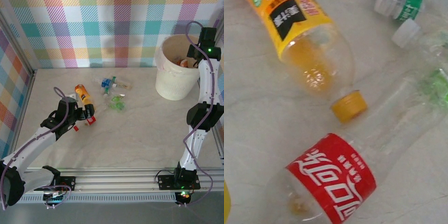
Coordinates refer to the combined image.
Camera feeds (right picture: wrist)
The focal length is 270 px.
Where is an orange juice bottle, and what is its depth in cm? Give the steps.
Pixel: (283, 7)
Endpoints: (272, 41), (321, 9)
Size in pixels = √((321 − 272)² + (41 − 9)²) = 59 px
Real size ≈ 5.4 cm
Depth = focal length × real size / size in pixels = 270 × 5.4 / 59 = 24.7 cm
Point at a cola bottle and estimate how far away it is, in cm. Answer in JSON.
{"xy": [331, 182], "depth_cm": 18.8}
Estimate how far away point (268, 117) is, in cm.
25.3
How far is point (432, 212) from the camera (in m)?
0.267
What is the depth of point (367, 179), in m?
0.201
